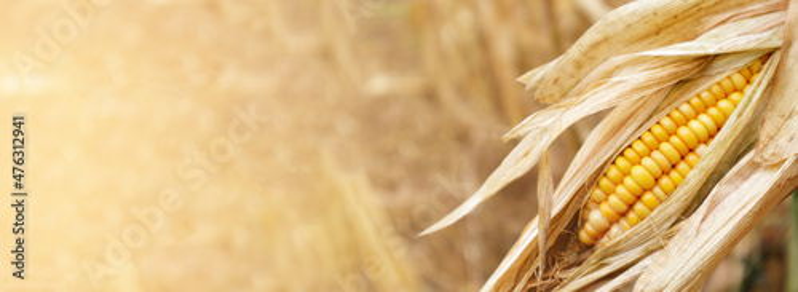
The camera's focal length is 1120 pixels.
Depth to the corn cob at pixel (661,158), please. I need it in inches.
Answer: approx. 23.7 inches
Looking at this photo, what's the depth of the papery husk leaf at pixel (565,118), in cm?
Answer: approx. 62.5 centimeters
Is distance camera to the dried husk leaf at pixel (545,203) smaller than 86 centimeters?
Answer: yes
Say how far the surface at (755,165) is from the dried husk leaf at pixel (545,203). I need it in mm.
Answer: approx. 113 millimeters
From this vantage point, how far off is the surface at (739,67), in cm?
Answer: approx. 60.7 centimeters
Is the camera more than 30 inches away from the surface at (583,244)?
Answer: no
